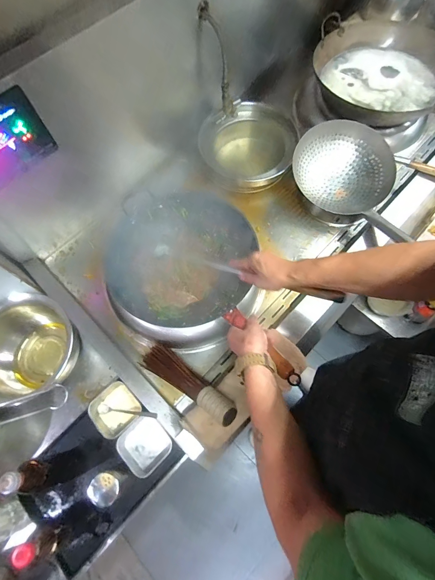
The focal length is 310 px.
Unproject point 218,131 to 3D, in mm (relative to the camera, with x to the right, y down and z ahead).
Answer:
(3, -510, 998)

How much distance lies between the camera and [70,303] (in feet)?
2.727

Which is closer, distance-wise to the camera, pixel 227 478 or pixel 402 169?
pixel 402 169

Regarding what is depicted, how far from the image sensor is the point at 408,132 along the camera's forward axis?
1.057 m

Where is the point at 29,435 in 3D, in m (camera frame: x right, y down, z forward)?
(-0.485, 0.374, 0.800)

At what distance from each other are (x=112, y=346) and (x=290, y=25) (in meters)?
1.462

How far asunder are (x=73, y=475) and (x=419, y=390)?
757 millimetres

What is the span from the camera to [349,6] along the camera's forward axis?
1198 mm

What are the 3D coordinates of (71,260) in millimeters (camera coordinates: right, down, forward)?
(-442, -89, 938)

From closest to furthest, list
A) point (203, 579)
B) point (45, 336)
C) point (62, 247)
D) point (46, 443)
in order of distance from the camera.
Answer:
point (46, 443) < point (45, 336) < point (62, 247) < point (203, 579)

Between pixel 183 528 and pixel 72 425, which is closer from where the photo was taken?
pixel 72 425

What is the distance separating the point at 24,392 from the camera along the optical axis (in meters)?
0.769

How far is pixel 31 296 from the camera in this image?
0.758m

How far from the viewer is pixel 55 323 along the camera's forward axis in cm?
84.9

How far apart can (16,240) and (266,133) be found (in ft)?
2.768

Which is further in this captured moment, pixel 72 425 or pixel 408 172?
pixel 408 172

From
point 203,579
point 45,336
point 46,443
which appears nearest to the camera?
point 46,443

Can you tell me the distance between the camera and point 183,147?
3.382ft

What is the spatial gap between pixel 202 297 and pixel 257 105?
2.212 ft

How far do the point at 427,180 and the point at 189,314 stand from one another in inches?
32.27

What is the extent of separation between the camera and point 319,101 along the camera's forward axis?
1020mm

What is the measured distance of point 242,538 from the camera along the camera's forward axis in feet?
4.354

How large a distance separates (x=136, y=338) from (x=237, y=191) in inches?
21.53
